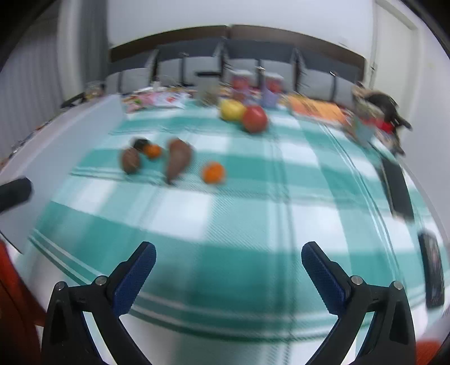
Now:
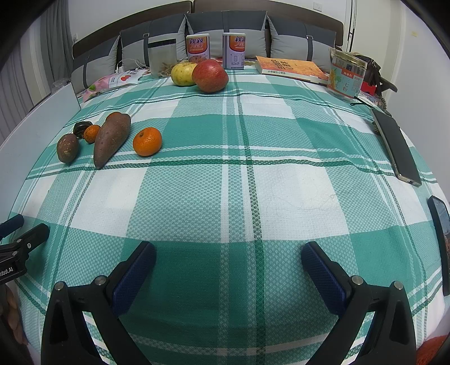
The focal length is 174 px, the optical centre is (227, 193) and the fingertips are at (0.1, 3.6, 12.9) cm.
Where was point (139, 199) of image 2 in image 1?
[212, 218]
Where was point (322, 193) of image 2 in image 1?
[332, 223]
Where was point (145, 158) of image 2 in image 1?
[211, 186]
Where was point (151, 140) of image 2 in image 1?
[217, 174]
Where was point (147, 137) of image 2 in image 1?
[215, 171]
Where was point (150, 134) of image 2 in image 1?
[218, 168]
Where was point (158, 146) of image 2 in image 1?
[221, 178]
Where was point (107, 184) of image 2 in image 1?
[180, 202]
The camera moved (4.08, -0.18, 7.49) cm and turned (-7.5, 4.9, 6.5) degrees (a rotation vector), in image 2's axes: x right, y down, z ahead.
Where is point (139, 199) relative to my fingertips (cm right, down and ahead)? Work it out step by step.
Same point in image 1: (212, 218)
Lens distortion: too large to triangulate
Estimated depth: about 13.6 cm
Right of the camera: about -7.6 cm
Down from the camera: about 0.6 cm
Offset = (right, down, depth) - fingertips = (-7.6, 0.6, 13.6) - (0.1, 3.6, 12.9) = (-7.7, -3.0, 0.7) cm
Between the fingers? no
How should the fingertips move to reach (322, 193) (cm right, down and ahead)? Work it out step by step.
Same point in image 1: (332, 223)
Lens distortion: too large to triangulate
Estimated depth: about 13.8 cm
Right of the camera: about 8.4 cm
Down from the camera: about 0.1 cm
Offset = (right, down, depth) - fingertips = (8.4, 0.1, 13.8) - (0.1, 3.6, 12.9) = (8.3, -3.5, 0.9) cm
Between the fingers? no
